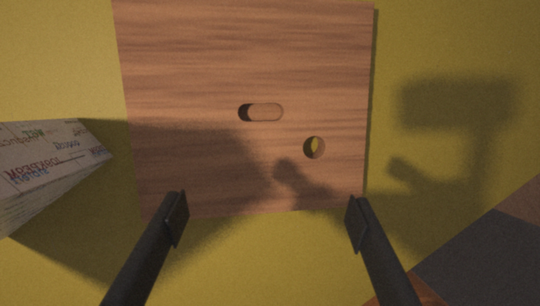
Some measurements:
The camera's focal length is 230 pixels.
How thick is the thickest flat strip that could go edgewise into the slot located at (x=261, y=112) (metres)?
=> 0.015 metres
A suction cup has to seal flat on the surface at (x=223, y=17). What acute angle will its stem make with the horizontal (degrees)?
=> 90°
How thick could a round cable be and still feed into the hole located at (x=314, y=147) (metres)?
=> 0.021 metres
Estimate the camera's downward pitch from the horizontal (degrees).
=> 76°
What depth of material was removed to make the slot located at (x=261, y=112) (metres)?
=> 0.015 metres
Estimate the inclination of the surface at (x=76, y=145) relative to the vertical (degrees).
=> 0°
